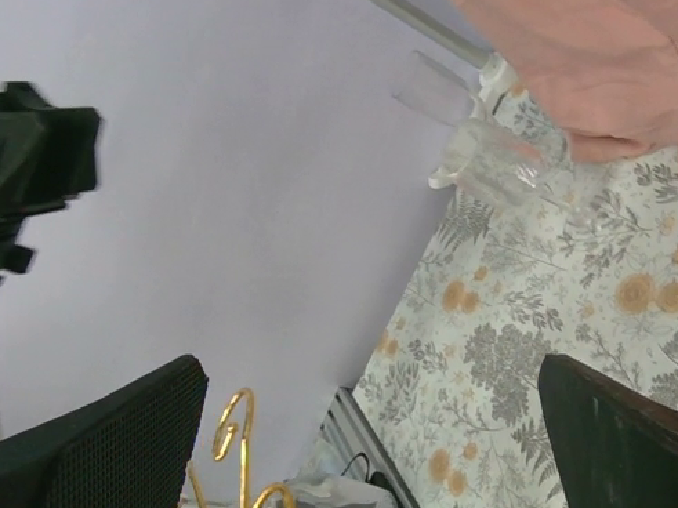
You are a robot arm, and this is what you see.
[request] camera to point <148, 318> distance pls
[reply] I'd say 0.852 metres.
[request] Of point <3, 118> and point <160, 47>, is the latter farther from the camera? Answer yes or no.
[reply] Yes.
[request] Say which is more distant from the camera: point <529, 268> or point <54, 360>.
[reply] Point <54, 360>.
[request] Is point <533, 253> located more distant from the camera compared to point <76, 261>? Answer yes or no.
[reply] No.
[request] Estimate the real-world distance between point <54, 360> and point <148, 318>.
[reply] About 0.137 metres.
